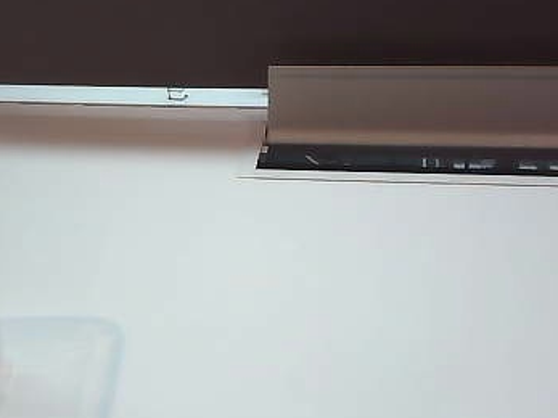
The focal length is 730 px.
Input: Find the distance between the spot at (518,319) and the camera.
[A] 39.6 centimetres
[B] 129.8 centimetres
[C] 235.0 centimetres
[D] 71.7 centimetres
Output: A
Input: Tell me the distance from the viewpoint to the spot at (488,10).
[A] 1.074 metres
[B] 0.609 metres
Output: B
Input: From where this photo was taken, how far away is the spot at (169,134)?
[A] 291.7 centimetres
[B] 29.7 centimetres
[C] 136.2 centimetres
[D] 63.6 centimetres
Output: D
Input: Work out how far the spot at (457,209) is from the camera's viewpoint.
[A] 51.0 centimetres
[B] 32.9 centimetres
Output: A
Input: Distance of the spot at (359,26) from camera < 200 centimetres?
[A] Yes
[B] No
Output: A
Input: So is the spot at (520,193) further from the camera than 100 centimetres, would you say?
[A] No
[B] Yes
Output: A
